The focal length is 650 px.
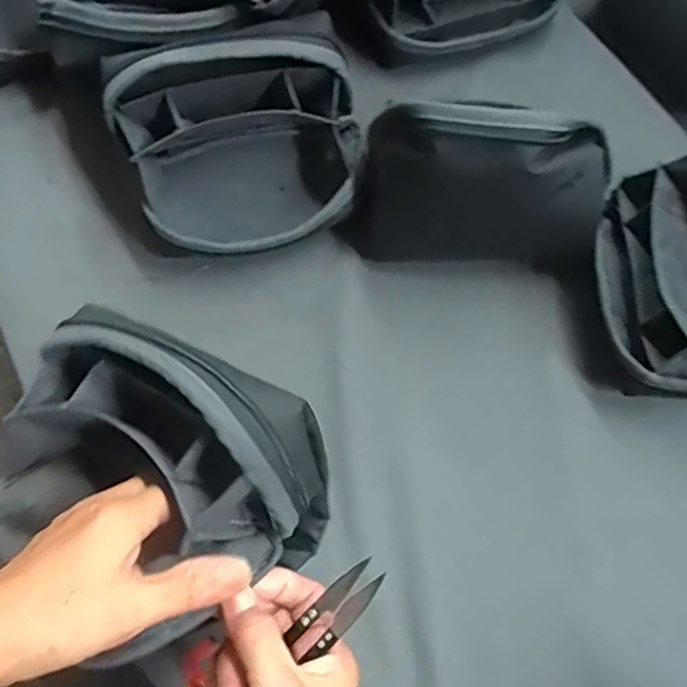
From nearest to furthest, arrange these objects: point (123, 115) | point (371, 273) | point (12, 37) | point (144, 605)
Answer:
point (144, 605) → point (123, 115) → point (371, 273) → point (12, 37)

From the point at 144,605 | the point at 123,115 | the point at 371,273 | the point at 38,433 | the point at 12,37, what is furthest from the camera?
the point at 12,37

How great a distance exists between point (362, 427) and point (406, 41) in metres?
0.316

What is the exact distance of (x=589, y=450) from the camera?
47.3 cm

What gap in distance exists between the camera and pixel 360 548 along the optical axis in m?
0.460

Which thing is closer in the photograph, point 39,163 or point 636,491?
point 636,491

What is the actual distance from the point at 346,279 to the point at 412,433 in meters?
0.128

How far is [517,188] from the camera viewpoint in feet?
1.281

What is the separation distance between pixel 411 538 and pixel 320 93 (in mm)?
328

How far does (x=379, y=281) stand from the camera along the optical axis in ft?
1.624

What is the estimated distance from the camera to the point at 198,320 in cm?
49.4

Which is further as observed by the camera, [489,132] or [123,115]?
[123,115]

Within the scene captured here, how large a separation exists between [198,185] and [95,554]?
309 millimetres

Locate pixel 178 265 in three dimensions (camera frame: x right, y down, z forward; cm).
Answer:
(-12.5, -5.9, 48.9)

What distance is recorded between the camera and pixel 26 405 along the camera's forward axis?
0.345 m

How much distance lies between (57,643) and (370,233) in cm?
32.9

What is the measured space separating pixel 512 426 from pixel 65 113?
44.8 centimetres

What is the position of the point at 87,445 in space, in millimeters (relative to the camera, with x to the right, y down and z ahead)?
(-153, 61, 387)

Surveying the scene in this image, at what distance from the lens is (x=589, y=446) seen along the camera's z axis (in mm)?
474

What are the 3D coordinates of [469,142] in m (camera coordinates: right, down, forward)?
(0.073, -0.116, 0.373)

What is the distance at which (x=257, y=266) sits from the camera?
49.4 centimetres

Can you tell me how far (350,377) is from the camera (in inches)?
19.41

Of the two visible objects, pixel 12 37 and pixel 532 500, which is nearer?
pixel 532 500
